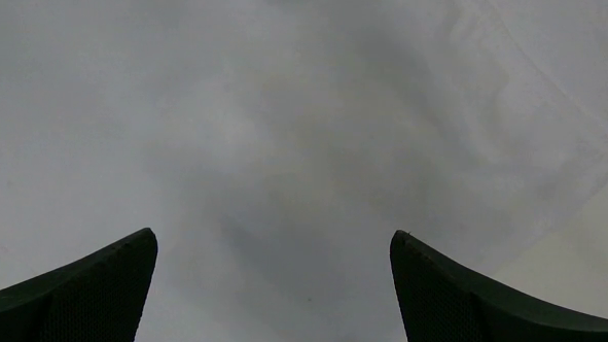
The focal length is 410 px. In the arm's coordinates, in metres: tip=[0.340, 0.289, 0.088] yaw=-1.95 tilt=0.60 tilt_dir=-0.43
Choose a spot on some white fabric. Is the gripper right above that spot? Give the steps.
White fabric: pixel (277, 104)
Spot straight below the gripper: (273, 188)
Gap right in the picture ~ 0.002 m
Gap up in the picture ~ 0.044 m
Picture right, in the arm's axes = (cos(yaw), sin(yaw)) = (cos(-1.95), sin(-1.95)) = (-0.370, -0.929)
Picture up, in the arm's axes = (-sin(yaw), cos(yaw)) = (0.929, -0.370)
Move = gap right * picture right + gap up * picture up = 0.002 * (-0.370, -0.929) + 0.044 * (0.929, -0.370) = (0.040, -0.018) m
New position = tip + move = (0.340, 0.289) + (0.040, -0.018) = (0.380, 0.271) m
Length of the move = sqrt(0.040**2 + (-0.018)**2) = 0.044 m
Lined up (within 0.02 m)? 0.044 >= 0.02, so no
